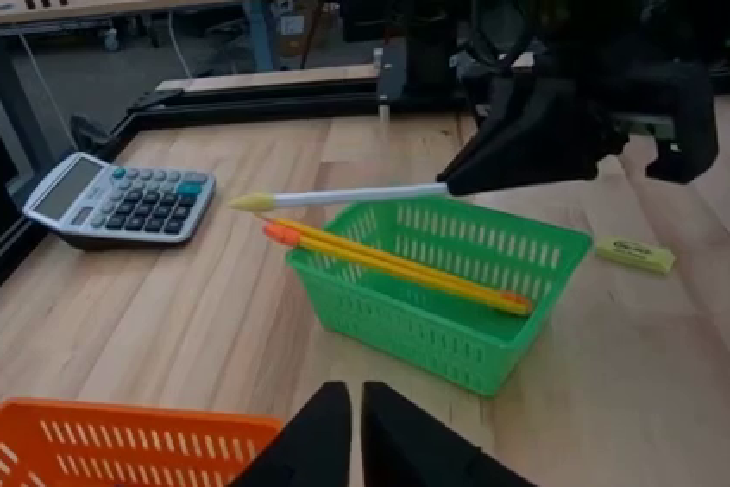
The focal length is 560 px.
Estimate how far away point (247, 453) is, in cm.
26.3
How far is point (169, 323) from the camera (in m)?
0.405
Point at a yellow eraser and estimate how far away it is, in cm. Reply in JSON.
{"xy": [649, 258], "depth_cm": 38.5}
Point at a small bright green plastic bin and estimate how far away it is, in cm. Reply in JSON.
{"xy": [511, 252], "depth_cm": 35.0}
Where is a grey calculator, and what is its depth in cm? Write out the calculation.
Location: (109, 206)
Edge pixels: (32, 193), (199, 219)
Size in pixels = √((199 − 32)² + (219 − 193)²) = 169 px
Actual size ≈ 14.9 cm
Distance = focal length × actual size ÷ size in pixels = 560 × 14.9 ÷ 169 = 49.4 cm
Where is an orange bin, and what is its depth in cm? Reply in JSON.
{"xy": [52, 451], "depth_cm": 29.3}
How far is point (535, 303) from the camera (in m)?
0.355
